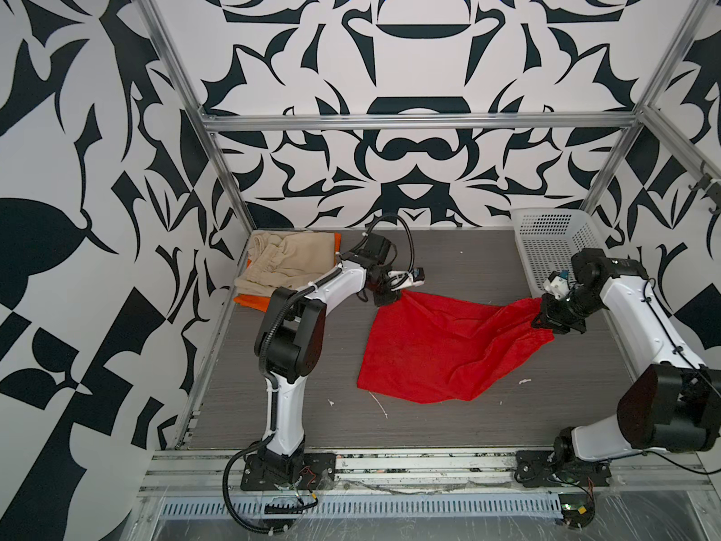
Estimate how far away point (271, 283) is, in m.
1.029
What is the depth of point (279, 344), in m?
0.539
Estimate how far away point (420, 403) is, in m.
0.857
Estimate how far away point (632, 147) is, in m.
1.002
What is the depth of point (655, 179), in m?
0.909
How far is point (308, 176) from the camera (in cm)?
112.4
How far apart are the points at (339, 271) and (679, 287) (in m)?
0.741
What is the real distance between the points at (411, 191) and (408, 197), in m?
0.026
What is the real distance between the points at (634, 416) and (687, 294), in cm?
48.0
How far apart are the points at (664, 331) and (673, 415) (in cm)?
11.1
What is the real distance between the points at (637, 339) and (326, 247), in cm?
87.9
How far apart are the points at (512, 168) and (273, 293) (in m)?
0.868
